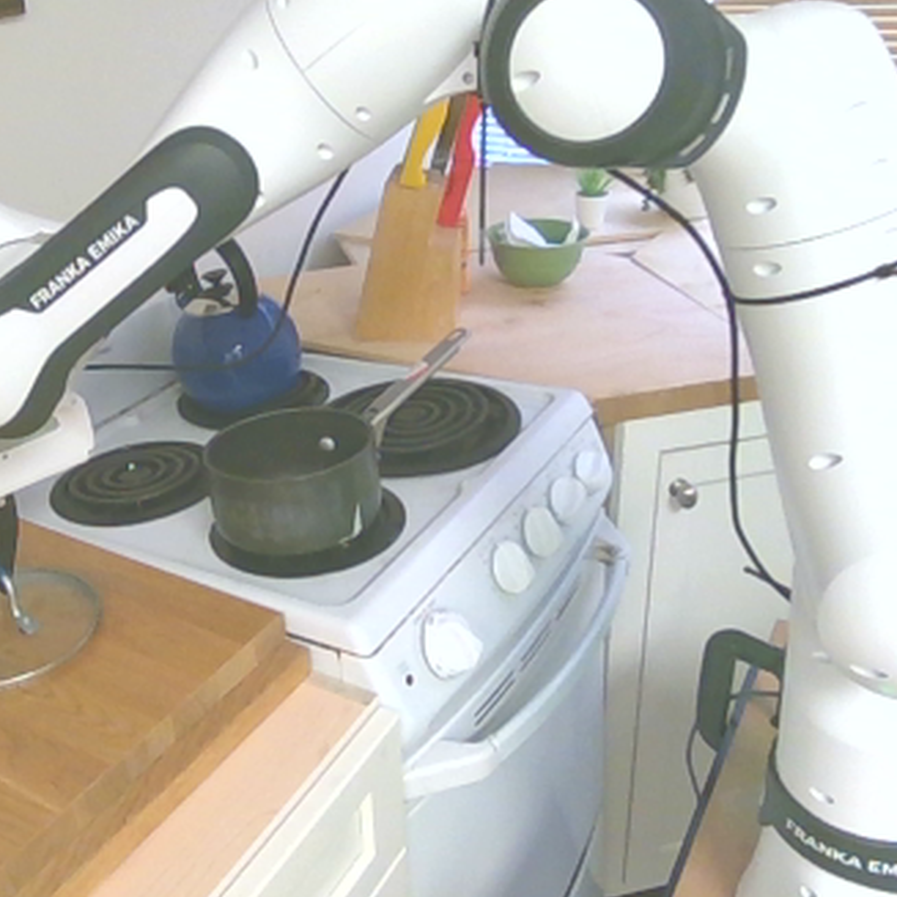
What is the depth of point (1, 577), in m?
0.91
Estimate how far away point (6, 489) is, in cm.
86.3
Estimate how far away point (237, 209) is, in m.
0.61
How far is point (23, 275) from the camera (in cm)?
63.2
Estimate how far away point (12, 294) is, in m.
0.64
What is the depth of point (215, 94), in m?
0.61
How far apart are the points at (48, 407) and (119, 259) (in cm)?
11.0
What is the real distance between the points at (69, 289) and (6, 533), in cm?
32.7
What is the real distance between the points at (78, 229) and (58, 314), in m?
0.05
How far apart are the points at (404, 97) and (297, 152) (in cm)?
6.5
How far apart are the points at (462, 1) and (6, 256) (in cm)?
32.7
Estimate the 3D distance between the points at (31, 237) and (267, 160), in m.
0.20
